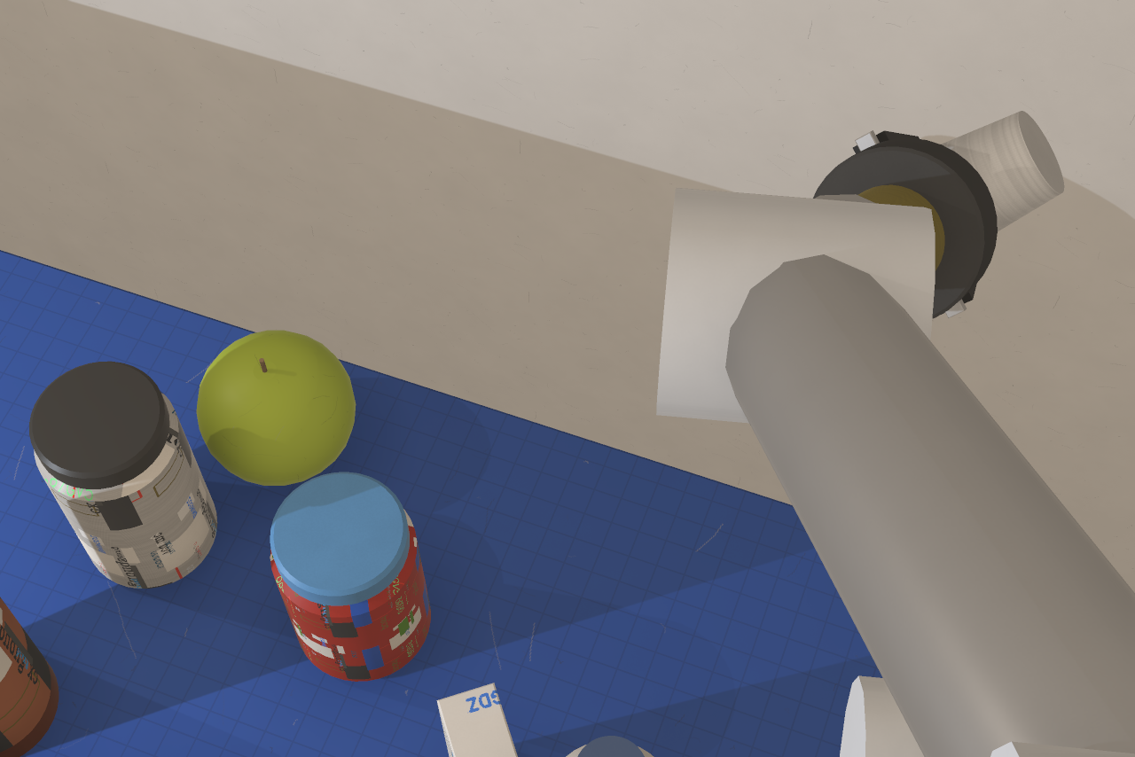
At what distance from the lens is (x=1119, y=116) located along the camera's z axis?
106.8 cm

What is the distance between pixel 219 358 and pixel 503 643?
0.209 metres

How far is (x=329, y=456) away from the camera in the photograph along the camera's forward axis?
90.0 cm

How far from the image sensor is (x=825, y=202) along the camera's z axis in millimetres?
650

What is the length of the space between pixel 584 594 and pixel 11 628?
11.21 inches

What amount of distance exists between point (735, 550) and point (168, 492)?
0.294 metres

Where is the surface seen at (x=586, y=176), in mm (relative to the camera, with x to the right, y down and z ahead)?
(15, -155, 1322)

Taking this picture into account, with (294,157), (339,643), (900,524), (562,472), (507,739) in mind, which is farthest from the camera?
(294,157)

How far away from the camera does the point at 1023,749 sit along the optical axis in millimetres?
355

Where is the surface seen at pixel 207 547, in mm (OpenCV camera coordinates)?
(-189, 89, 902)

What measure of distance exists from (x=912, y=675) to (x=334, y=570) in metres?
0.399

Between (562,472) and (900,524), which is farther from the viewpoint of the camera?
(562,472)

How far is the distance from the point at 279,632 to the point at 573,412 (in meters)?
0.778

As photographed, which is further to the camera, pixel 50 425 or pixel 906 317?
pixel 50 425

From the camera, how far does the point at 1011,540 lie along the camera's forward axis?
0.447 metres

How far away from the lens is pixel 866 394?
1.741 feet

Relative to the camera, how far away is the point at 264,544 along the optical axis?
0.915 meters

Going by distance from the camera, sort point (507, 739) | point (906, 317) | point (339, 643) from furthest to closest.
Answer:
point (339, 643)
point (507, 739)
point (906, 317)

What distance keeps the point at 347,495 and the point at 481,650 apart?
12.7 centimetres

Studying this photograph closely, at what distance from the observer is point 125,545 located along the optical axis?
2.793 feet

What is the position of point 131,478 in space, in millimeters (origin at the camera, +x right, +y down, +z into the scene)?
(-205, 47, 807)

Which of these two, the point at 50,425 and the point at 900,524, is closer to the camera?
the point at 900,524

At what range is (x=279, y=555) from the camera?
79.3cm
